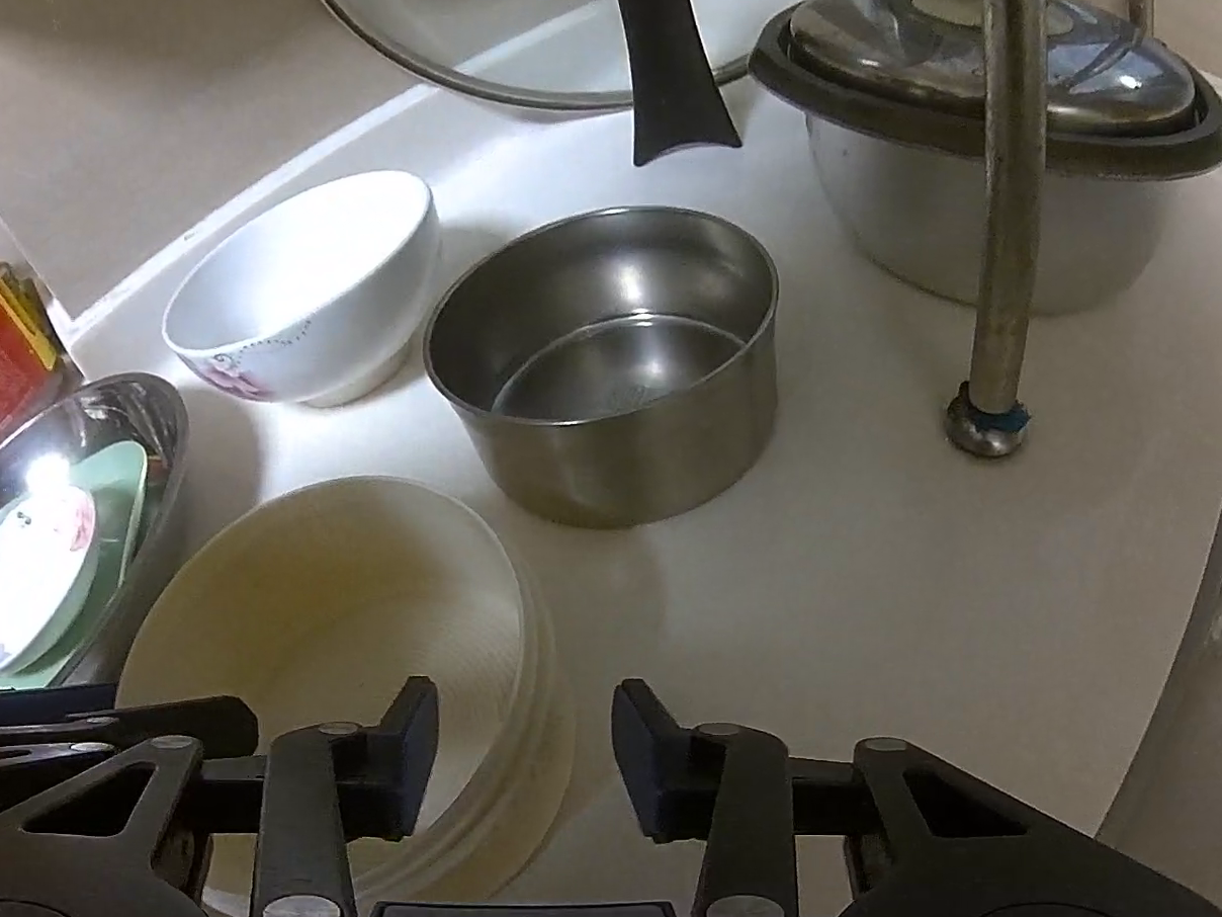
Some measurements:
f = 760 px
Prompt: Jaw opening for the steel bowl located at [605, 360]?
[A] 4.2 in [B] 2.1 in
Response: [A]

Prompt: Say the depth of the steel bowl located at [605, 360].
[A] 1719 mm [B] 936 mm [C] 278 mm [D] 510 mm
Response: [C]

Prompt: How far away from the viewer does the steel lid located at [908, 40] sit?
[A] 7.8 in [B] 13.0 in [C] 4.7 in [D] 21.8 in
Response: [A]

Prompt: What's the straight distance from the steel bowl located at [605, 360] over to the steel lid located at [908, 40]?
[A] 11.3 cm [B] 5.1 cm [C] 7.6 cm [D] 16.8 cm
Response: [D]

